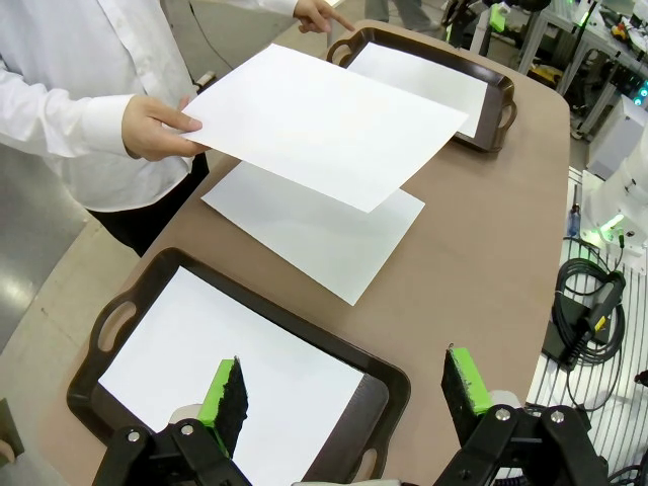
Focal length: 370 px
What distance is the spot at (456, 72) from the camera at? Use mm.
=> approximately 742 millimetres
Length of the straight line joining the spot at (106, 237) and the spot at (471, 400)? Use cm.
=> approximately 168 centimetres
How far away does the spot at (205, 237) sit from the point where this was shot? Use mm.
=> approximately 532 millimetres
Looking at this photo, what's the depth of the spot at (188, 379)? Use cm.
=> approximately 43 centimetres
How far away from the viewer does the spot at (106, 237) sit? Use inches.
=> approximately 57 inches
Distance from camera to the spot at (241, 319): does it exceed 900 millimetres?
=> no
